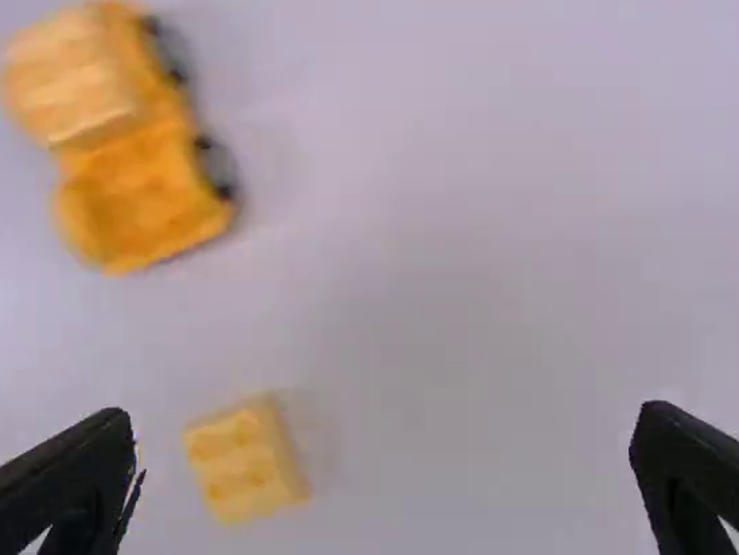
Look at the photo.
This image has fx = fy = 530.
Operator: Check whether the light yellow block near [238, 451] measures more than 0.025 m from side to side.
Robot: Yes
